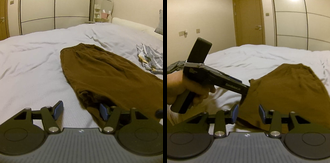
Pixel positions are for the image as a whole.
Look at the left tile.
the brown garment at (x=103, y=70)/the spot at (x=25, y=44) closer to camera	the brown garment at (x=103, y=70)
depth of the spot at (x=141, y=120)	6.3cm
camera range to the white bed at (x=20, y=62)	33.6cm
